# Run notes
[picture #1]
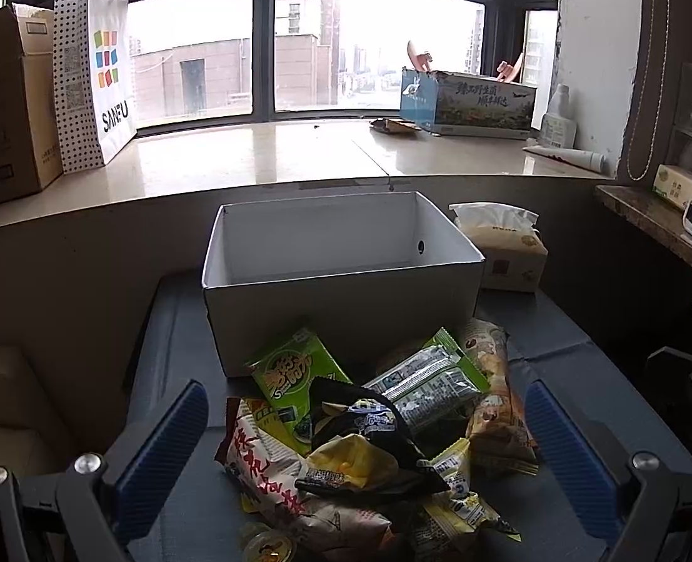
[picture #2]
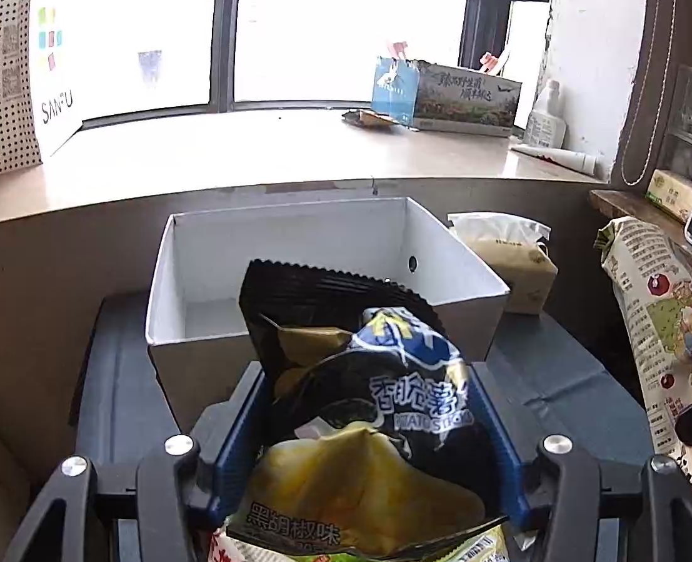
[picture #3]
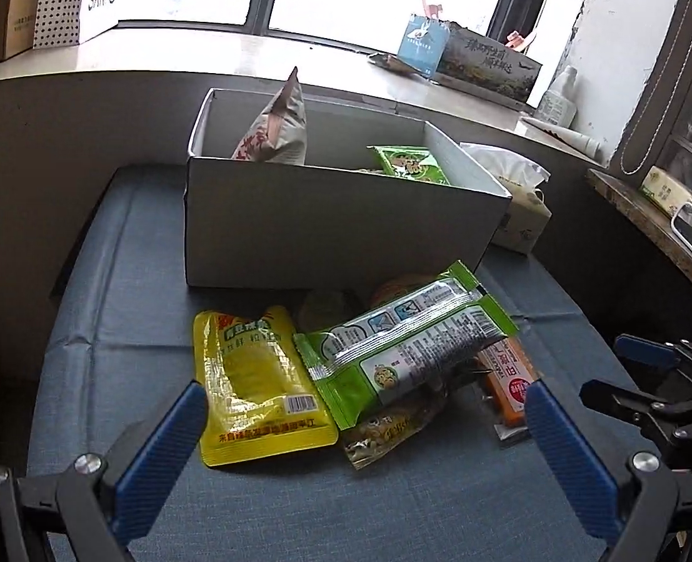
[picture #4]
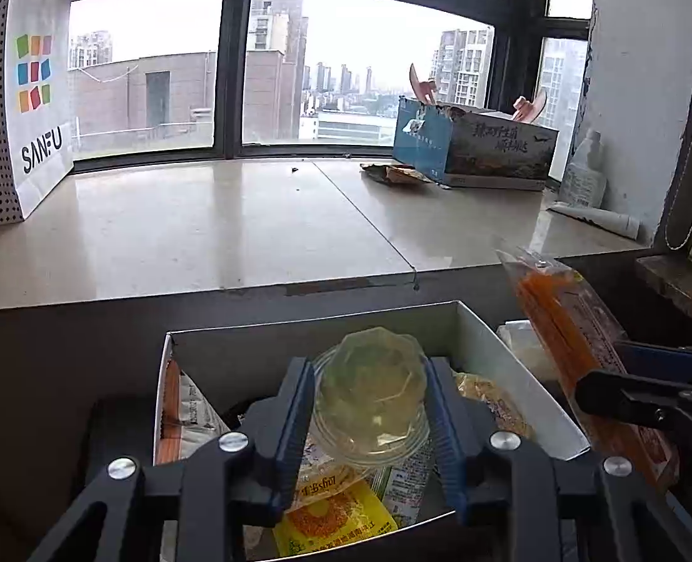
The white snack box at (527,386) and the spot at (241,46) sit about 80.3 centimeters from each other.
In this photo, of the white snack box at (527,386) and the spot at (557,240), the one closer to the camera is the white snack box at (527,386).
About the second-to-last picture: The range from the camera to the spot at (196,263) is 29.8 centimeters.
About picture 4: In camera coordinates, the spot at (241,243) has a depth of 44.0 centimeters.
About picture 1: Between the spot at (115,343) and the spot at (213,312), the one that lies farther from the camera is the spot at (115,343).
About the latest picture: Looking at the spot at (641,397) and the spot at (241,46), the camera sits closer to the spot at (641,397).
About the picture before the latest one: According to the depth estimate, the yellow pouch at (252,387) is 23.9 centimeters from the camera.
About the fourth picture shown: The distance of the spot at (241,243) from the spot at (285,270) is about 8.4 centimeters.
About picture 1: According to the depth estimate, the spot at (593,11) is 59.7 centimeters from the camera.
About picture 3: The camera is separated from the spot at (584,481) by 6.7 centimeters.
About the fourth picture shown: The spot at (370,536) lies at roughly 22.6 centimeters from the camera.
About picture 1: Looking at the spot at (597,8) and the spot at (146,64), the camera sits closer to the spot at (597,8).
